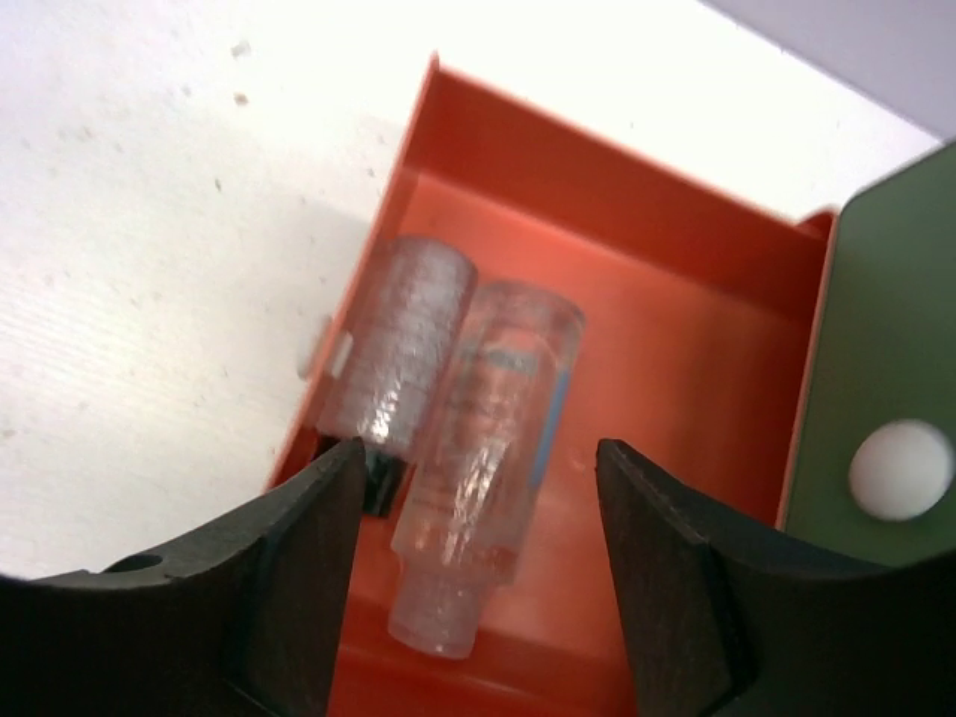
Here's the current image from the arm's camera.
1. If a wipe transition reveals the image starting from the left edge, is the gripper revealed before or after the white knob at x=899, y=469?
before
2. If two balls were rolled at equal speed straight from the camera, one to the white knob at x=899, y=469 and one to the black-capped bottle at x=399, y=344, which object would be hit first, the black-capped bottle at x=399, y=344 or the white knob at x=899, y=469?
the white knob
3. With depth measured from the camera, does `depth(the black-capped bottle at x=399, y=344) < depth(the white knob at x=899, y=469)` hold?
no
